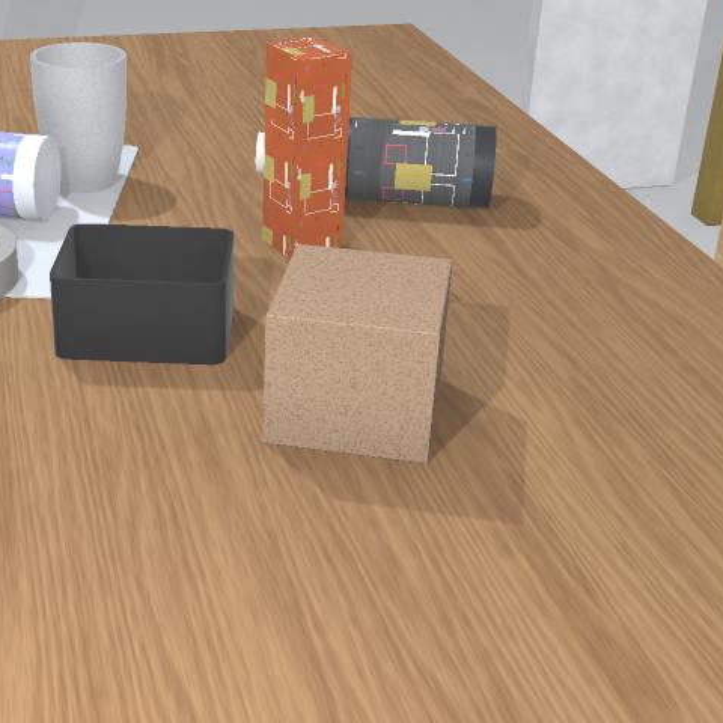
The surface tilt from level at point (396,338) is 88 deg.
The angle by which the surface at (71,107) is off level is 87 deg.
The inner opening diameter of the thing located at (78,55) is 6.2 cm.
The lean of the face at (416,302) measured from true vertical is 90 deg.
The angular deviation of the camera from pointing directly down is 61 deg.
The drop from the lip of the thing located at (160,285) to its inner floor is 4.9 cm.
